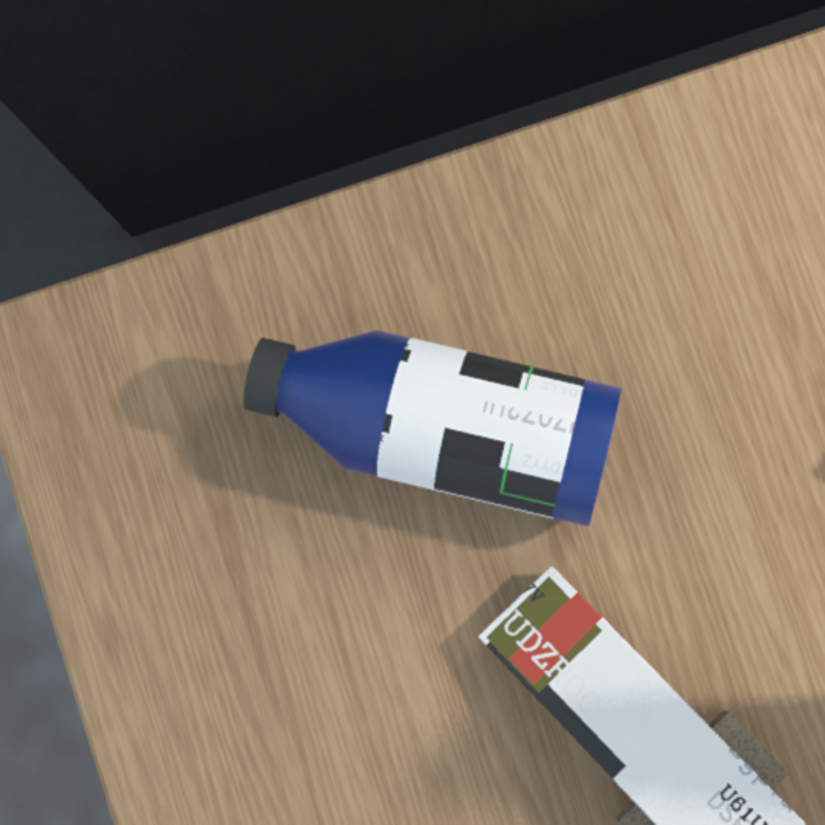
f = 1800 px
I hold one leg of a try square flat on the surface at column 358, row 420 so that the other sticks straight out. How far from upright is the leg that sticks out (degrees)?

24

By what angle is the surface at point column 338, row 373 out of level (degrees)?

31

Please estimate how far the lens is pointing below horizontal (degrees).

82

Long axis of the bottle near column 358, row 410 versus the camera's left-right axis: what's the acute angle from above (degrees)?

14

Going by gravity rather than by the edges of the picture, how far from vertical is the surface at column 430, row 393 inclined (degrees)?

79

